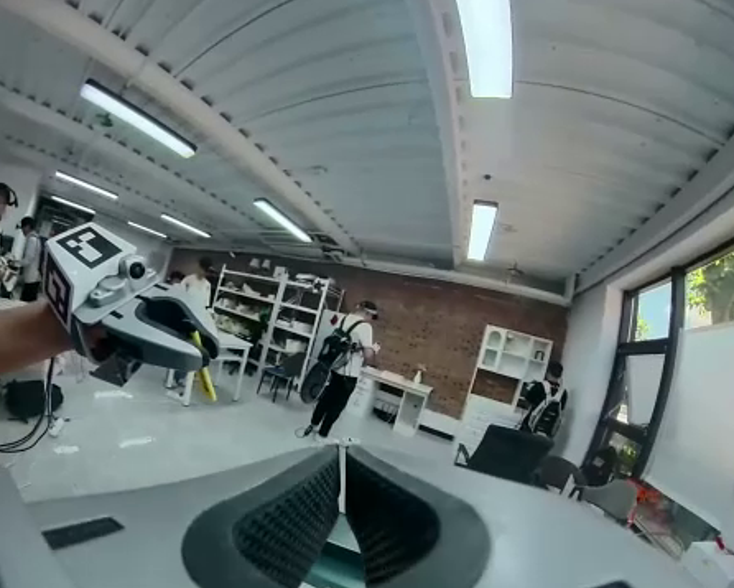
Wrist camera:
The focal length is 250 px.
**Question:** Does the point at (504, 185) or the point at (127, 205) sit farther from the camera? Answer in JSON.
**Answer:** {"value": "point at (127, 205)"}

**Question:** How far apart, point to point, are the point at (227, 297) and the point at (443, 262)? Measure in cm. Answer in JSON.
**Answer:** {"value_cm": 541}

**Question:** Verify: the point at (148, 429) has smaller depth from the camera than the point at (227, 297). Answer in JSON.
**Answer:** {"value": true}

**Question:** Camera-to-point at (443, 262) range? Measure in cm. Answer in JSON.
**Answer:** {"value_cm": 513}

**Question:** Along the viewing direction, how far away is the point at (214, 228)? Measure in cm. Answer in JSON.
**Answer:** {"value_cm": 616}

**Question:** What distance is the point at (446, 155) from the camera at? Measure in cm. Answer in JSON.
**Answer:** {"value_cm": 204}

